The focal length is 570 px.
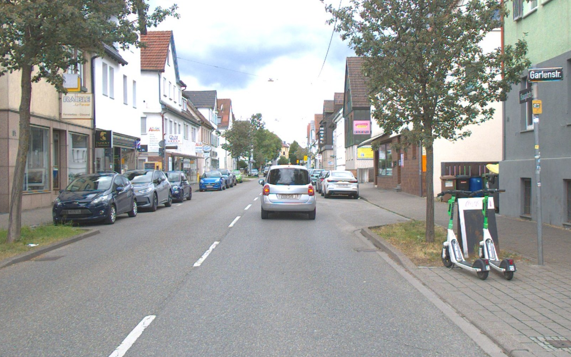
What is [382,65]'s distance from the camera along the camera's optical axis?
11.9 meters

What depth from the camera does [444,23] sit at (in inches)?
422

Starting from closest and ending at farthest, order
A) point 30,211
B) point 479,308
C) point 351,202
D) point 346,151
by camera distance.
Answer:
point 479,308
point 30,211
point 351,202
point 346,151

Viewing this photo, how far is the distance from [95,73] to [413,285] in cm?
2334

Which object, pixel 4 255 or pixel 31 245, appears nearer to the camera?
pixel 4 255

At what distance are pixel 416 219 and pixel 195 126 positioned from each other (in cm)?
4193

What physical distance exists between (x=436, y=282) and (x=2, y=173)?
53.4ft

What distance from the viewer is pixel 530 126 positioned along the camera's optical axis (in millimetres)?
15759

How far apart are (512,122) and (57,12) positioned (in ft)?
40.7

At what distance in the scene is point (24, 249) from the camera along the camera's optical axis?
11.1 m

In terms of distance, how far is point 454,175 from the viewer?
24702 mm

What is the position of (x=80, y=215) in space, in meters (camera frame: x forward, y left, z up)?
(16.18, 5.76, -0.99)

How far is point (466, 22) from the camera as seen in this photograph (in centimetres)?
1042

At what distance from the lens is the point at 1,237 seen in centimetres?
1302

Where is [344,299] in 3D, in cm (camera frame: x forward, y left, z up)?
(692, -71, -139)

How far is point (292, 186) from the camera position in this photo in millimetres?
16467

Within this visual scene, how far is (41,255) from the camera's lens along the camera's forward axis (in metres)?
10.9

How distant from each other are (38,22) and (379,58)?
22.3 feet

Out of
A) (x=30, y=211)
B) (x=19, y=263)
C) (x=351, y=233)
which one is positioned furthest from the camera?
(x=30, y=211)

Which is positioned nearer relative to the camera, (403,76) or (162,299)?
(162,299)

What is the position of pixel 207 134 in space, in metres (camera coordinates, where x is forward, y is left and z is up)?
(68.17, 9.29, 5.03)

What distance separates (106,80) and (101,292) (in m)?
23.8
